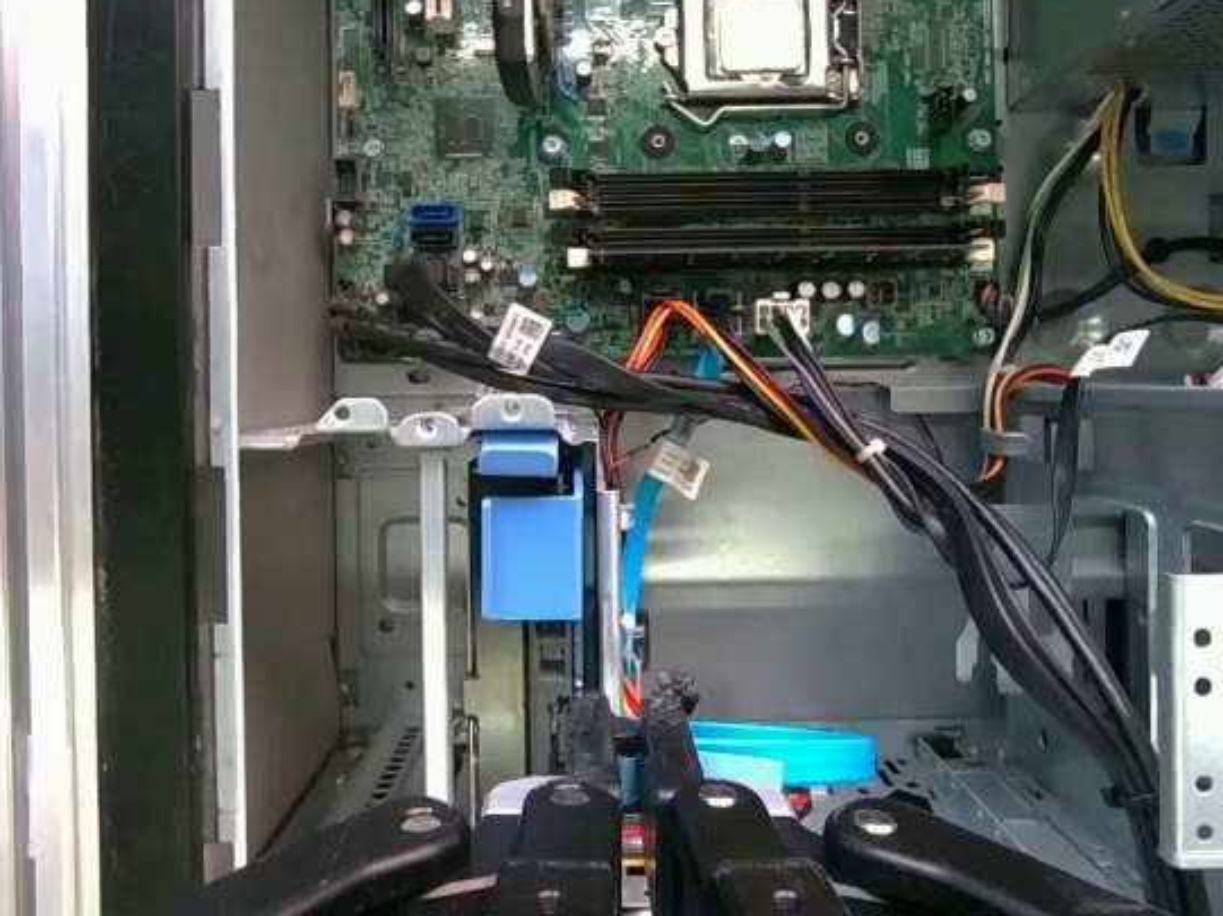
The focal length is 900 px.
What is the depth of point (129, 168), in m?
0.173
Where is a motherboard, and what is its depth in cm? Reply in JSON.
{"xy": [649, 66], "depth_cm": 32.9}
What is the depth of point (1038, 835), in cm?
27.3
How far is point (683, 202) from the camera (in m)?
0.321
